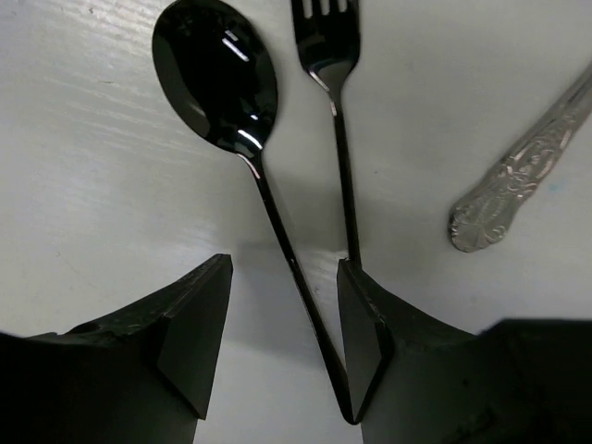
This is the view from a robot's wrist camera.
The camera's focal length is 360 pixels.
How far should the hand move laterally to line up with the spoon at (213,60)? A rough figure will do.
left by 20 mm
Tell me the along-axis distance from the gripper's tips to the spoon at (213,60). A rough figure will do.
29 mm
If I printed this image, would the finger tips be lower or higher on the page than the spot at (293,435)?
higher
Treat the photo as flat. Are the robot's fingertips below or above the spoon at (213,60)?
below
